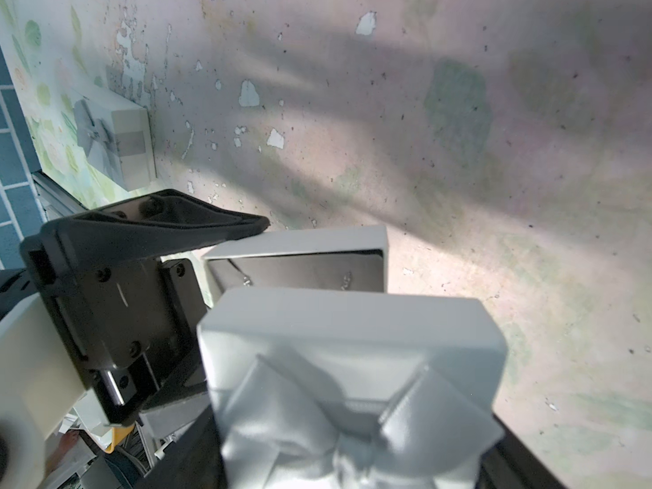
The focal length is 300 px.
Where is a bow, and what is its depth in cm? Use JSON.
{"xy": [432, 438], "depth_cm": 6.6}
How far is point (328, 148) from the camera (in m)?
0.200
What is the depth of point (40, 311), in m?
0.132
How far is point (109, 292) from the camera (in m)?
0.135
